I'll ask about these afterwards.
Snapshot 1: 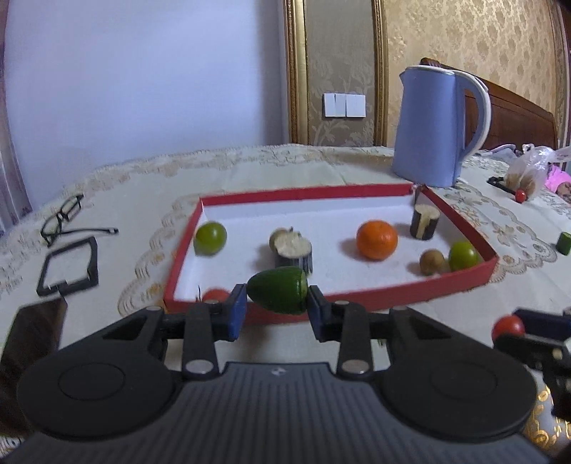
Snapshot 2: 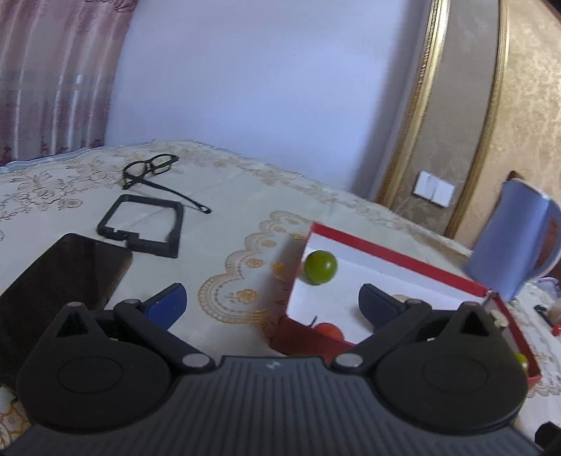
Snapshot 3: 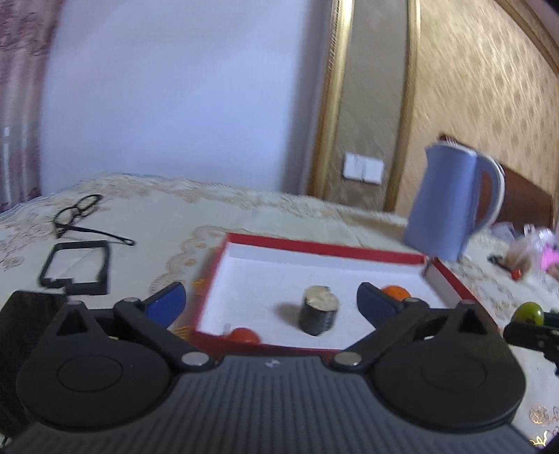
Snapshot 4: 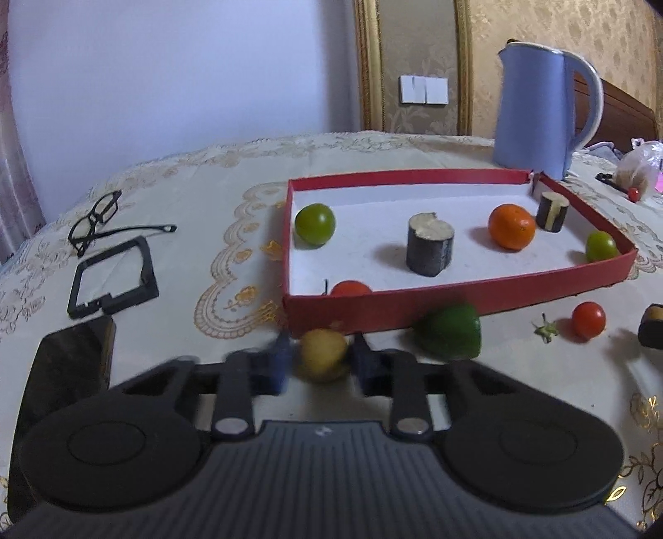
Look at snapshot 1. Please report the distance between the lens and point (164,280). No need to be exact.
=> ~25 centimeters.
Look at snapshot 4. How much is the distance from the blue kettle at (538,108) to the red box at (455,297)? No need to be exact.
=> ~42 centimeters.
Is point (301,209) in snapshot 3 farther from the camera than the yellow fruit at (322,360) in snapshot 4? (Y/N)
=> Y.
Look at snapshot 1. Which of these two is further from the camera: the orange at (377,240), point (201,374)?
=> The orange at (377,240).
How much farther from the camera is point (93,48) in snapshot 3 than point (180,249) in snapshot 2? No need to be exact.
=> 46 centimeters.
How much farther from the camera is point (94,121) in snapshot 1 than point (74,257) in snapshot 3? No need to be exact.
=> 52 centimeters.
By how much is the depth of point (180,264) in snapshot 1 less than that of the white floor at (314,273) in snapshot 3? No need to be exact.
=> 10 centimeters.
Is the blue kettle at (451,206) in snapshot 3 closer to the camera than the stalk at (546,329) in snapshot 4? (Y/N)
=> N.
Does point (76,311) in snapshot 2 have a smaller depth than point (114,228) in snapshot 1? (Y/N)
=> Y.
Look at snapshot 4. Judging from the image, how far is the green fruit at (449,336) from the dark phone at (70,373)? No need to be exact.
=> ~24 centimeters.
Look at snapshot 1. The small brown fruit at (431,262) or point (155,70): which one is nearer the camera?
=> The small brown fruit at (431,262).
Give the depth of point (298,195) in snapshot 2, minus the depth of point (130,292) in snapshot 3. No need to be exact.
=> 30 centimeters.
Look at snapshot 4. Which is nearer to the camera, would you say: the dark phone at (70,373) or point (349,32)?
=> The dark phone at (70,373).
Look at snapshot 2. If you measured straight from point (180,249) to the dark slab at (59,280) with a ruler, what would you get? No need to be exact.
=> ~13 centimeters.
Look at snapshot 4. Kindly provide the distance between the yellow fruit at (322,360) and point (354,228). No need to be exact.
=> ~17 centimeters.
